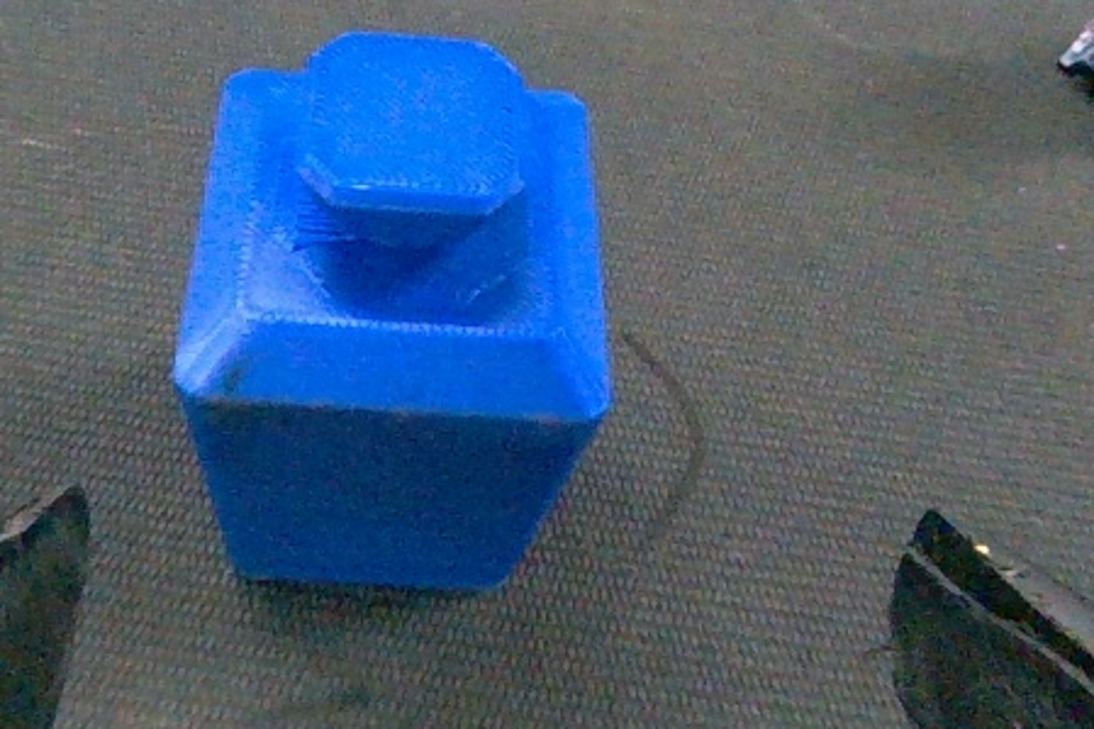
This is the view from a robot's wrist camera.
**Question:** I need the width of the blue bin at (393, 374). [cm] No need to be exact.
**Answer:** 5 centimeters

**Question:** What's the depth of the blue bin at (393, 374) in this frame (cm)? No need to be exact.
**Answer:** 10 centimeters

